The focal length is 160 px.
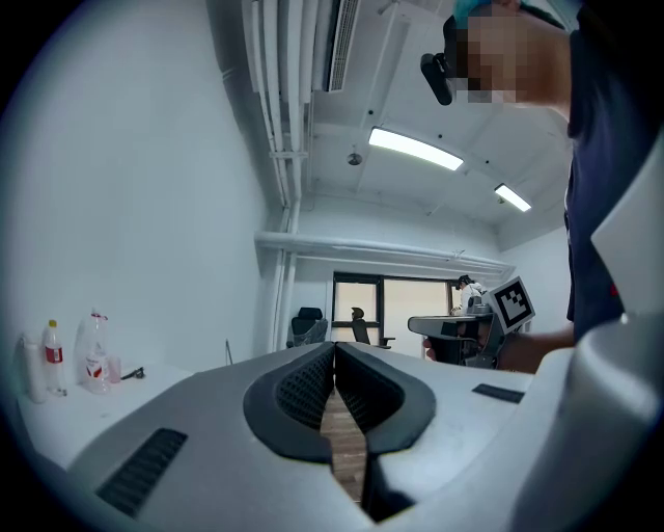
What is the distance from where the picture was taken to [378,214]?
284.2 centimetres

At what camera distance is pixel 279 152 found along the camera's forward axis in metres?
1.488

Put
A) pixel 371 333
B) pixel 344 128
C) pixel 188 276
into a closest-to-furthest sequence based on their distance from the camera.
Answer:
pixel 188 276
pixel 344 128
pixel 371 333

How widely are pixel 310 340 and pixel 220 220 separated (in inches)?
71.73

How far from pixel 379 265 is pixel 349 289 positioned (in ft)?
2.388

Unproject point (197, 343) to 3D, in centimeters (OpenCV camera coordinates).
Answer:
(-104.0, 60.1, 89.0)

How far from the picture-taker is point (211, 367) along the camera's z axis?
1.004m

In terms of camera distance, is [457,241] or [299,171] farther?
[457,241]

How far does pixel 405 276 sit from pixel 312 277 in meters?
1.819

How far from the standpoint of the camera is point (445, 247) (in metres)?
2.968

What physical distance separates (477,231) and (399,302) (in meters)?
3.250

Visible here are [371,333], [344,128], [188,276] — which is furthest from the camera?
[371,333]

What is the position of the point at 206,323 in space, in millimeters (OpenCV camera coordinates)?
(-1046, 486, 1031)

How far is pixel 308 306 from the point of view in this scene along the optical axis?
2340 mm

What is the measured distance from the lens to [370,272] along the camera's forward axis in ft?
9.215

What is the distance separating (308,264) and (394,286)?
172.4 centimetres

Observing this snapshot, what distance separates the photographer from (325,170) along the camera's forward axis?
248.5cm

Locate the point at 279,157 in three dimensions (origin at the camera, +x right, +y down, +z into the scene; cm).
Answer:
(-62.6, -122.9, 153.4)

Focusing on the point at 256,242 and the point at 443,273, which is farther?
the point at 443,273

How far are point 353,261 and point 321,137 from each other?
198.2 cm

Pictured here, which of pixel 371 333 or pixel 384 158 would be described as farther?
pixel 371 333

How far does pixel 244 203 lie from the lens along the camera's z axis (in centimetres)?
155.9

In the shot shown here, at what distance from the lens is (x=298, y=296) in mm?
2342
